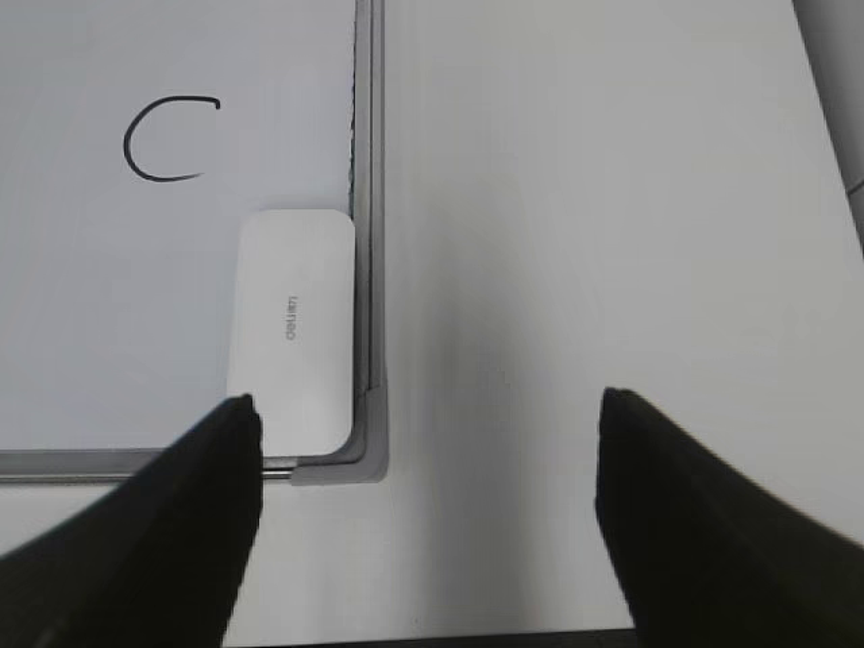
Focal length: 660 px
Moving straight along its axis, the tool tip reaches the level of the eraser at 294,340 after 0.203 metres.
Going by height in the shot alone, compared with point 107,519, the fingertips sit higher.
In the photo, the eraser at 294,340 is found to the left of the gripper.
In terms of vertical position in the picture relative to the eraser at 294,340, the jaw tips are further down.
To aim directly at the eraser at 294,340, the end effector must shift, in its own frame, down.
